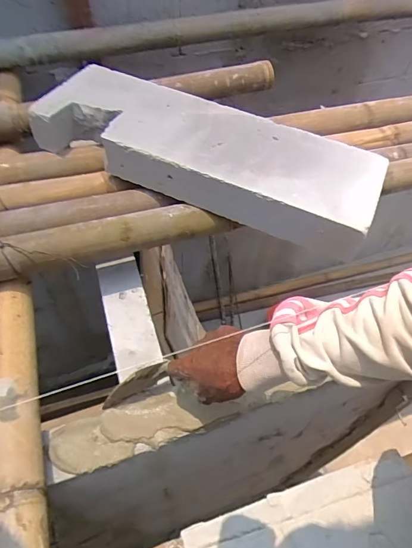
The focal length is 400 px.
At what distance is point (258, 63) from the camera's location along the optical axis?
3.008 feet

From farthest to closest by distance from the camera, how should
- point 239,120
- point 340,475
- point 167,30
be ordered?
point 167,30, point 239,120, point 340,475

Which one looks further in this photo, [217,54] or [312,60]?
[312,60]

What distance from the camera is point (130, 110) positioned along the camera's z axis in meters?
0.70

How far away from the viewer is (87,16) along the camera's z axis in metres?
1.09

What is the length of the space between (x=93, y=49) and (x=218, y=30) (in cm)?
35.9

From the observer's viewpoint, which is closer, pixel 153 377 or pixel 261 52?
pixel 153 377

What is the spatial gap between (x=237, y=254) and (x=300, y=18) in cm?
143.0

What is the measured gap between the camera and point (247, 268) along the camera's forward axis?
2557 mm

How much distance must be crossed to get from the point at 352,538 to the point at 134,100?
0.71m

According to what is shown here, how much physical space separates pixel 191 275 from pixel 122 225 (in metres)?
1.65

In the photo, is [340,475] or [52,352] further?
[52,352]

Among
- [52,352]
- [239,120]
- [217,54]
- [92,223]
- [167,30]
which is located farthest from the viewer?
[52,352]

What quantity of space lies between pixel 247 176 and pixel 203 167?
0.07 m

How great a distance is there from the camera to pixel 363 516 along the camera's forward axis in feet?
1.32

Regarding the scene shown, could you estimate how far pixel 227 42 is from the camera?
1226 millimetres

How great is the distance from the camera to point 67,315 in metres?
2.21

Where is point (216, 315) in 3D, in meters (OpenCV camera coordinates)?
(0.067, 0.270, 2.550)

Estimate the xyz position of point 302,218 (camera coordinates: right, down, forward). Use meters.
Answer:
(0.144, -0.083, 0.591)

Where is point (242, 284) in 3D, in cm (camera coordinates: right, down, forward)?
(23.7, 7.2, 260.6)

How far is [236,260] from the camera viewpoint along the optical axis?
249.5 cm

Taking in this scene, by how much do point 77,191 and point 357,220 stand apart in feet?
1.56

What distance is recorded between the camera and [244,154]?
0.64m
